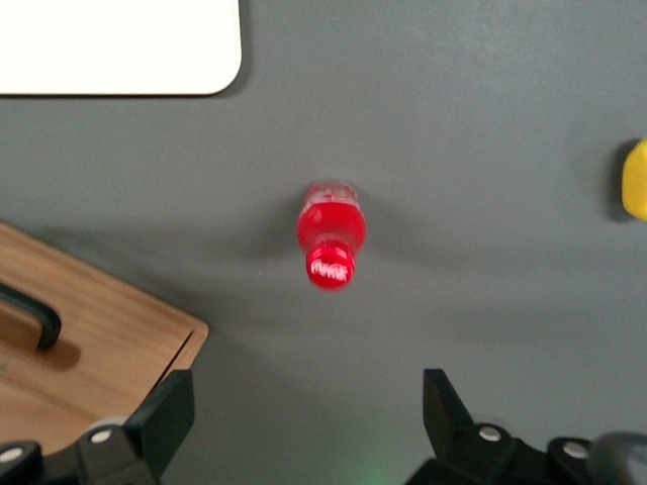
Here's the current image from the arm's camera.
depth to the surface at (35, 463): 3.6 inches.
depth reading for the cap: 8.5 inches.
